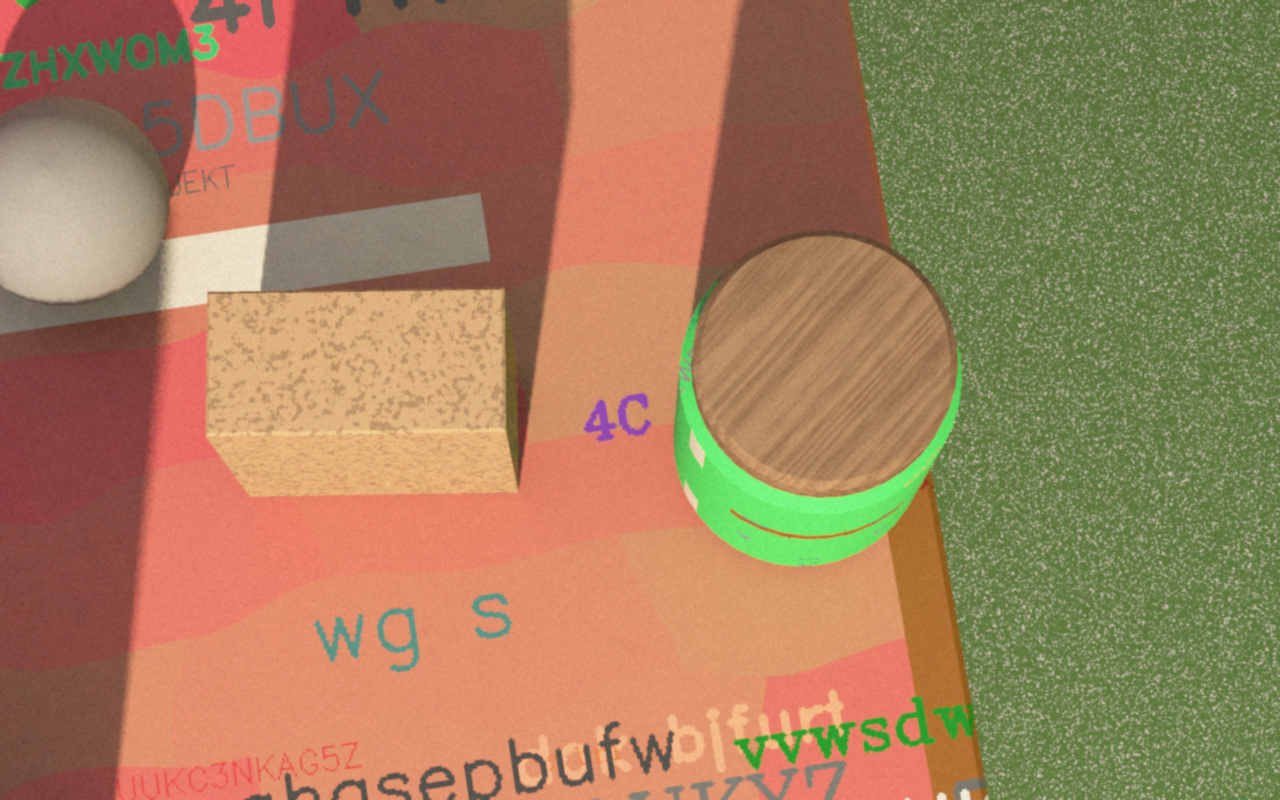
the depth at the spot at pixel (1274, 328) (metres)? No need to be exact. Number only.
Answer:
1.65
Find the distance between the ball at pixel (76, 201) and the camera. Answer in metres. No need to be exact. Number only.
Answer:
0.82
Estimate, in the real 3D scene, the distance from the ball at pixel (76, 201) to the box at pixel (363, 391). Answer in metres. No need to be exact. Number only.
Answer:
0.11
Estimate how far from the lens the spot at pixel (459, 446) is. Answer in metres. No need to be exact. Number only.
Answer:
0.78
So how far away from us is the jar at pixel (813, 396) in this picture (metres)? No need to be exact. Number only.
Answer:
0.74
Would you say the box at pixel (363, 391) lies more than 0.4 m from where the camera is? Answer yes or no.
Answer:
yes
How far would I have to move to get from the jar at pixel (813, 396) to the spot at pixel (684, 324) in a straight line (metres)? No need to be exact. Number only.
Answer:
0.13
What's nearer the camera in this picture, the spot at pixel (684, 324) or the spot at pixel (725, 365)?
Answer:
spot at pixel (725, 365)
